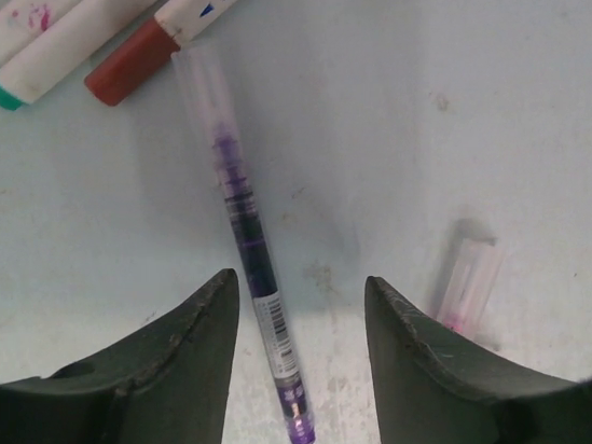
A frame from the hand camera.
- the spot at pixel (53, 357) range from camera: 16.9 cm
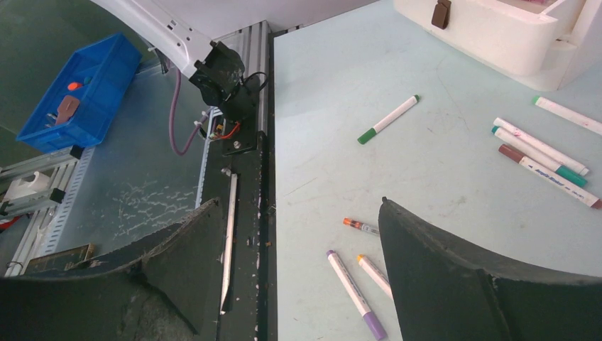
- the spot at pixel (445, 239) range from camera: 9.4 cm
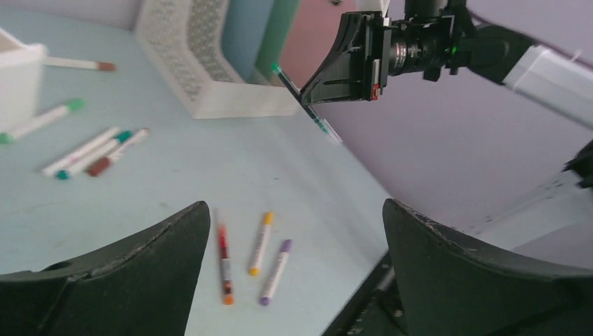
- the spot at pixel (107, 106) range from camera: 46.6 cm
